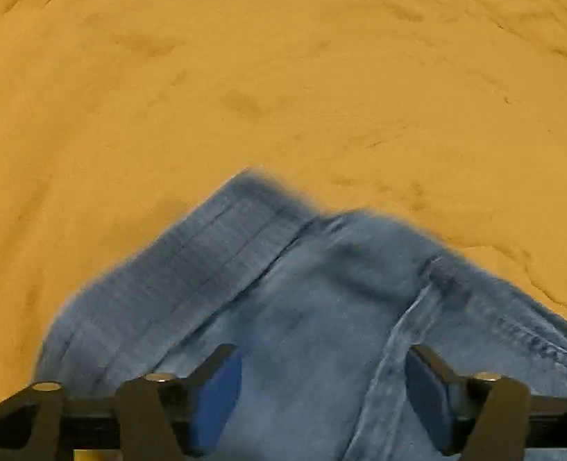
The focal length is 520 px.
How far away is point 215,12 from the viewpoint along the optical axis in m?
0.527

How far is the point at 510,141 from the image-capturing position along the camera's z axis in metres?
0.551

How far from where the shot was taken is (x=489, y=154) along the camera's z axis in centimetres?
51.0

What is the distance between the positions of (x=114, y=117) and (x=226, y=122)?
3.57 inches

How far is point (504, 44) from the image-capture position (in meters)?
0.793

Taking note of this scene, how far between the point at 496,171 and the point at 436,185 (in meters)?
0.098

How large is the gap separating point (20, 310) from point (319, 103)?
12.82 inches

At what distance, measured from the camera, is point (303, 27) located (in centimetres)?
57.2

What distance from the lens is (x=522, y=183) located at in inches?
19.36

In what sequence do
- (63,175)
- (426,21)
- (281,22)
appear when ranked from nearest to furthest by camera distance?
(63,175) → (281,22) → (426,21)

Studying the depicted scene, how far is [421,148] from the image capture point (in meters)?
0.474

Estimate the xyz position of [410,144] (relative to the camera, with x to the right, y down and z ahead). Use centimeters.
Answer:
(11.8, -8.1, 47.4)

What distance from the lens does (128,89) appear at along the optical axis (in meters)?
0.409

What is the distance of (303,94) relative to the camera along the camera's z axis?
48.1 centimetres

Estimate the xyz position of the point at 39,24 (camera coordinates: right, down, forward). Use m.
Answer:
(-0.235, -0.194, 0.431)

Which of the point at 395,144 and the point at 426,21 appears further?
the point at 426,21

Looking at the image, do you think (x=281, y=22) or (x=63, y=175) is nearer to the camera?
(x=63, y=175)

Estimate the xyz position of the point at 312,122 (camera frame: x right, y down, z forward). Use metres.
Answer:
(0.025, -0.095, 0.452)

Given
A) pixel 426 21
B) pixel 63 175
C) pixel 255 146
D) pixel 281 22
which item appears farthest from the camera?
pixel 426 21

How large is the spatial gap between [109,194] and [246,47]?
0.249m

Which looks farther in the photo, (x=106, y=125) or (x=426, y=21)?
(x=426, y=21)

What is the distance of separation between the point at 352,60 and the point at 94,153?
1.070 feet

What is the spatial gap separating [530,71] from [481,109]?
25.8 centimetres
